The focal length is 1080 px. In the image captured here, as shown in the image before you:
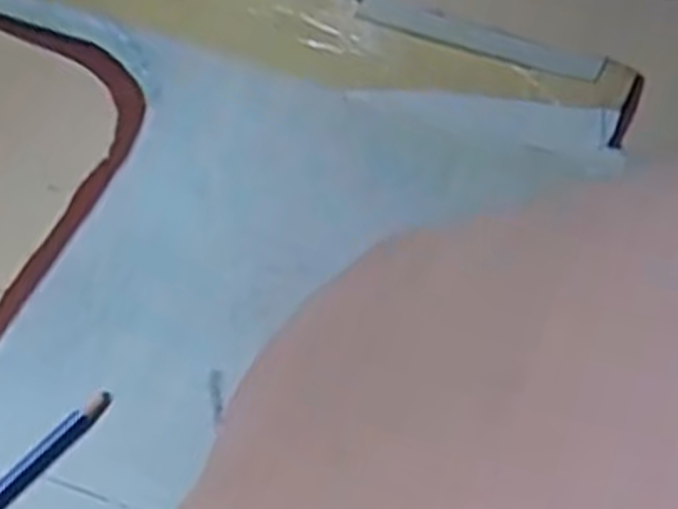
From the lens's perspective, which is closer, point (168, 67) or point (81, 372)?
point (81, 372)

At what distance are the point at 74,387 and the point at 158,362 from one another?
0.116ft

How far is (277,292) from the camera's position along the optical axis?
1.608 ft

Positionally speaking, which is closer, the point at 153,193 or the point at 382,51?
the point at 153,193

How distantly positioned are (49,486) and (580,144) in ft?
0.950

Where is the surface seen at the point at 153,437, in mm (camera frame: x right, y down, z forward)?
(-76, 76, 455)

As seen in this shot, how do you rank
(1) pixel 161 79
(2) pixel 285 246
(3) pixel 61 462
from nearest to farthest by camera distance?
1. (3) pixel 61 462
2. (2) pixel 285 246
3. (1) pixel 161 79

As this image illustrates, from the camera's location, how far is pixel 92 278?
49.3 cm

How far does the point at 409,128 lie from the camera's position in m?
0.536

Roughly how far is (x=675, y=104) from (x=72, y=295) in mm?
397

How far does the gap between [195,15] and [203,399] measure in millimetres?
240

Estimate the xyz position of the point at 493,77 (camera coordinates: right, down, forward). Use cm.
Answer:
(8.2, -9.4, 57.1)

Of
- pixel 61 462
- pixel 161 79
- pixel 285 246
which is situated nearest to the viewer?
pixel 61 462

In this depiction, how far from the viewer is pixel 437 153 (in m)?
0.531

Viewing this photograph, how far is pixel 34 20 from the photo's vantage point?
23.02 inches

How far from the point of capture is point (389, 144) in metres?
0.531

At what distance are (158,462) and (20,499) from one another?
53mm

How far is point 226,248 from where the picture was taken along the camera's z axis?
50.3 centimetres

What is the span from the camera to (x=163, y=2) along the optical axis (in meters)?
0.614

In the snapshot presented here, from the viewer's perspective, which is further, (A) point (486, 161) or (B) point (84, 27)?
(B) point (84, 27)

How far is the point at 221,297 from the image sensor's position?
491mm

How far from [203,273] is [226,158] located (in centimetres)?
6.2

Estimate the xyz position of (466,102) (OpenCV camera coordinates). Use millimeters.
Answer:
(65, -77, 546)
